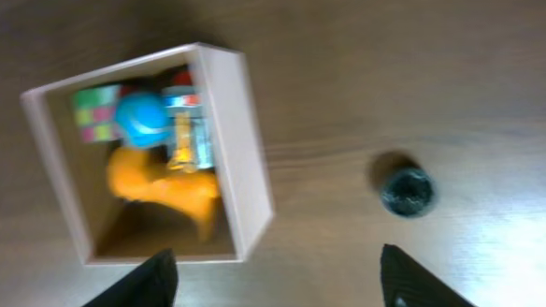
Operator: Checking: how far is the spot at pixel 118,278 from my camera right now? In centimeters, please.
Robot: 45.4 cm.
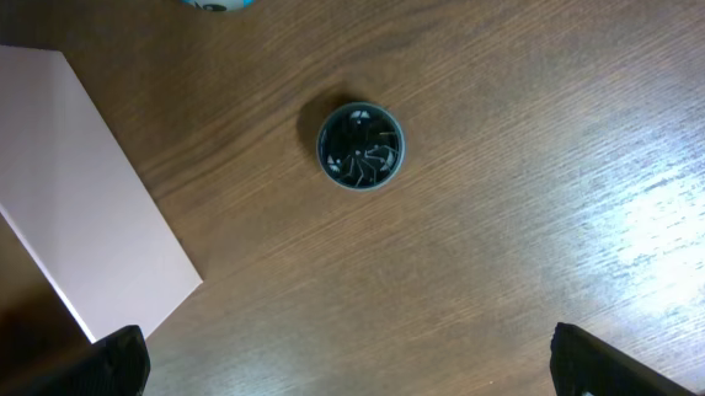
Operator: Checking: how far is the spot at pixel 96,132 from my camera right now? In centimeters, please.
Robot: 26.1 cm.
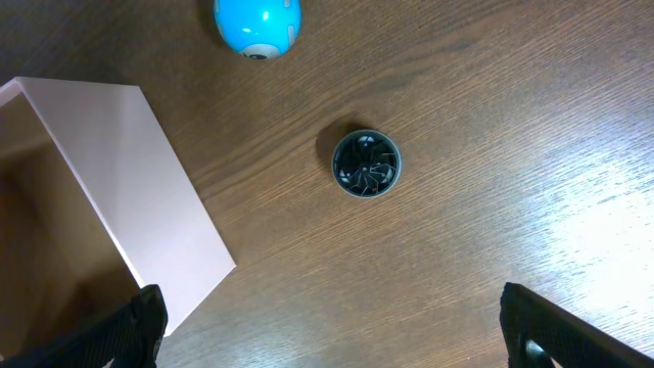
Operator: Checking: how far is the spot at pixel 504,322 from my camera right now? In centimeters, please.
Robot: 9.2 cm.
